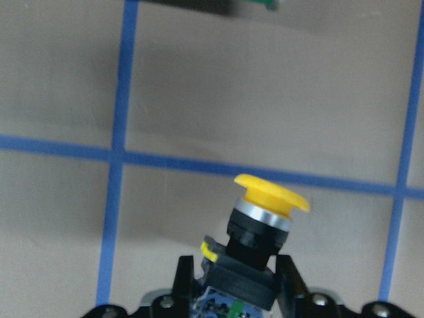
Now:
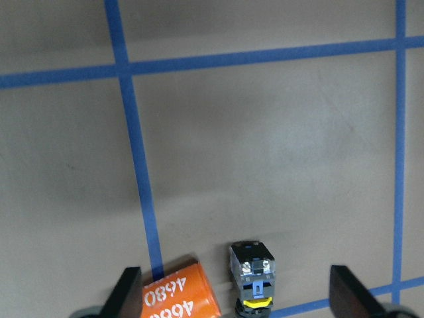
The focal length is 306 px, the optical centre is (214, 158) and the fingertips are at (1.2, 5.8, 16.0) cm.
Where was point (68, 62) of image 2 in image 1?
[64, 137]
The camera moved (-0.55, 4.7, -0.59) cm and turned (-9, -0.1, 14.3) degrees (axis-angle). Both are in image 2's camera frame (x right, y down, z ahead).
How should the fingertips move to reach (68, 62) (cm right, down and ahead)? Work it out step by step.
In image 1: (64, 137)
Lens distortion: small
With the camera's turn undone = (64, 137) rotated by (9, 0.1, -14.3) degrees = (56, 127)
Disparity in y = 127 - 62 = 65 px
Pixels from centre = 127 - 158 = -31 px
Depth = (focal length * move down - pixels from centre * move ahead) / disparity = (306 * 4.7 - (-31) * (-0.59)) / 65 = (1438.2 - 18.29) / 65 = 1419.91 / 65 = 21.8 cm
Right of the camera = (x - centre x) * depth / focal length = (68 - 214) * 21.8 / 306 = -10.4 cm
Down from the camera = (y - centre y) * depth / focal length = (62 - 158) * 21.8 / 306 = -6.8 cm
From the fingertips = (right, down, depth) - fingertips = (-10.4, -6.8, 21.8) - (1.2, 5.8, 16.0) = (-11.6, -12.6, 5.8) cm
Between the fingers? no
